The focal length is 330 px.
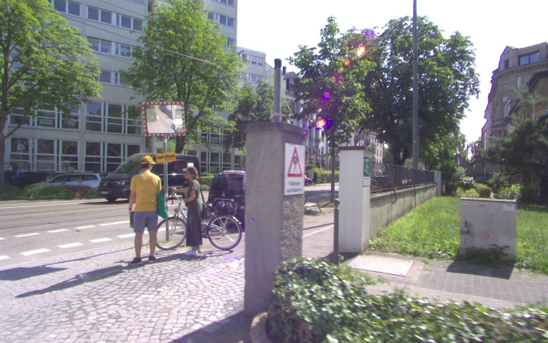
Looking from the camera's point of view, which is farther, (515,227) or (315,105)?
(315,105)

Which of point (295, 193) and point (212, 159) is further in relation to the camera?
point (212, 159)

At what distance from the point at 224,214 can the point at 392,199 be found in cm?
450

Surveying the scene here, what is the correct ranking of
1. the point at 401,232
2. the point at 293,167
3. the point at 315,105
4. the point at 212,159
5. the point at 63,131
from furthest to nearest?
1. the point at 212,159
2. the point at 63,131
3. the point at 315,105
4. the point at 401,232
5. the point at 293,167

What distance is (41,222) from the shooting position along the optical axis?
1000 centimetres

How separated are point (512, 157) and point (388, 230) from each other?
1233 centimetres

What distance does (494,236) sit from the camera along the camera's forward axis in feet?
17.9

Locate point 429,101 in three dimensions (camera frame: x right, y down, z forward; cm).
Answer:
(1435, -618, 3067)

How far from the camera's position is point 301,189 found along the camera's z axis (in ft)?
12.1

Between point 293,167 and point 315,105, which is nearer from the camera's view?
point 293,167

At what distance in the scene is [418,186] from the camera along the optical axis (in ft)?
46.8

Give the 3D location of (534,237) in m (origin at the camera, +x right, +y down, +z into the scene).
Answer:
(5.67, 1.37, 7.22)

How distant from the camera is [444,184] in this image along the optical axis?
2855 cm

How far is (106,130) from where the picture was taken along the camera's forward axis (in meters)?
32.3

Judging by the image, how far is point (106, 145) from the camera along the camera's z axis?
32405mm

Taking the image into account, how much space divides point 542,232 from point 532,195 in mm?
11589

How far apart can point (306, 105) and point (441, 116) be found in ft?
44.6

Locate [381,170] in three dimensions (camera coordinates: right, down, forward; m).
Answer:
(2.69, -0.01, 8.27)

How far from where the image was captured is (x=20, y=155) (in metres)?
28.9

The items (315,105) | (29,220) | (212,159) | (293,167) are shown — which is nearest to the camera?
(293,167)

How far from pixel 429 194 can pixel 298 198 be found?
1549cm

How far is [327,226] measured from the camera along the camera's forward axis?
9.97 meters

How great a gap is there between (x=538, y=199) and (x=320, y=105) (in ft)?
38.4
